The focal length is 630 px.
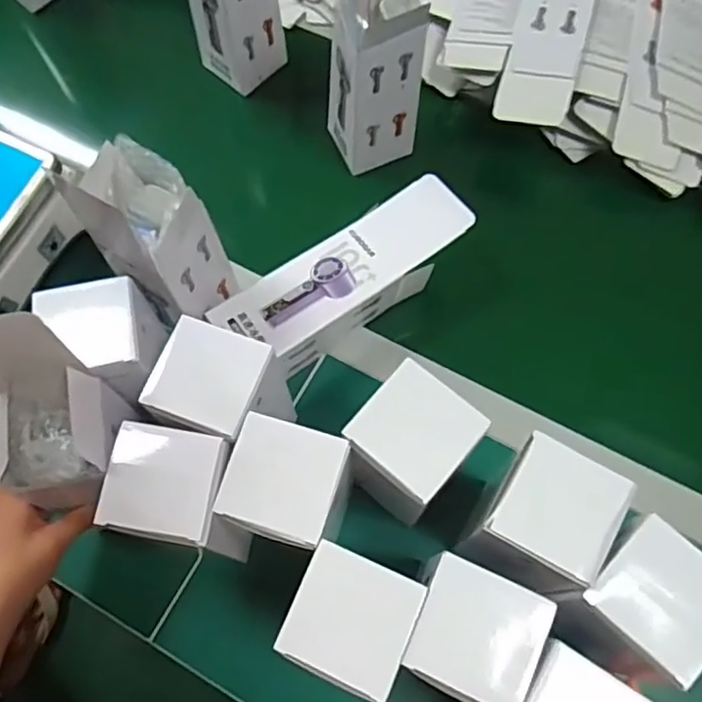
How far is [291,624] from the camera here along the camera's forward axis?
36.3cm

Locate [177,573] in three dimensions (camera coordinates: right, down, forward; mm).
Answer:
(-150, 193, 526)

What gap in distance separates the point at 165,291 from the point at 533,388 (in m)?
0.48

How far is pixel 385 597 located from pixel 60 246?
0.45m

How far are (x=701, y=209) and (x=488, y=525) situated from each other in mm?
457

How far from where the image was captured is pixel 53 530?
1.426 ft

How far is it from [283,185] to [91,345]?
0.58 metres

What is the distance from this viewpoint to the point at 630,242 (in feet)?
2.31

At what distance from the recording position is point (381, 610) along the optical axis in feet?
1.21

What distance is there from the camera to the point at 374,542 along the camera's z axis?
544mm

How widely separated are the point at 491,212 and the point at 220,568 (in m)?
0.49

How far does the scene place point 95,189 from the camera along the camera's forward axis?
0.46m

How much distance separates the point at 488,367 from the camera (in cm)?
78.2

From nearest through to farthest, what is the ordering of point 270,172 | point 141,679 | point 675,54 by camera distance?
point 675,54, point 270,172, point 141,679

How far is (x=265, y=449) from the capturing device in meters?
0.41

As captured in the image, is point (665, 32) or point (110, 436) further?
point (665, 32)

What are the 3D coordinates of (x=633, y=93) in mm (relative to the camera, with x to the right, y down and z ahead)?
(280, -255, 652)

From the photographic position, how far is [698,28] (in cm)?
68.4

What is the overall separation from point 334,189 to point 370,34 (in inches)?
15.65

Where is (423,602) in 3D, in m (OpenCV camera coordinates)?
(0.043, 0.151, 0.369)

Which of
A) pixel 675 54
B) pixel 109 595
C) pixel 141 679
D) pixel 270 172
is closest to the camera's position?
pixel 109 595

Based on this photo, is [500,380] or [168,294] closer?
[168,294]

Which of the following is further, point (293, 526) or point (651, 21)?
point (651, 21)
